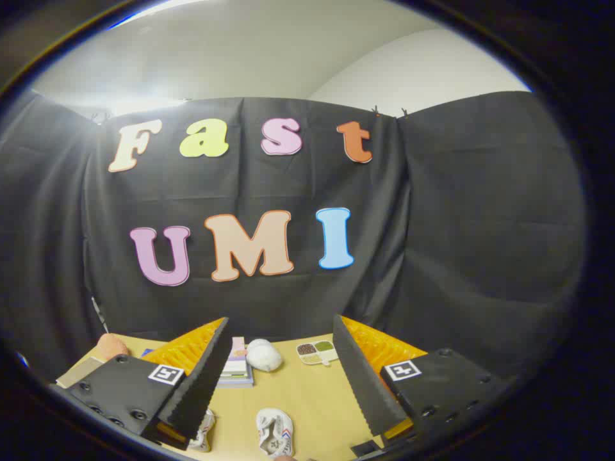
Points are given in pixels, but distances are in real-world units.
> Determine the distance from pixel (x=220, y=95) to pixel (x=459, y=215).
351.1 centimetres
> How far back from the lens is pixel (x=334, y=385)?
50.0 centimetres
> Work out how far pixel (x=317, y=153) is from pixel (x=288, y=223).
41.3 centimetres
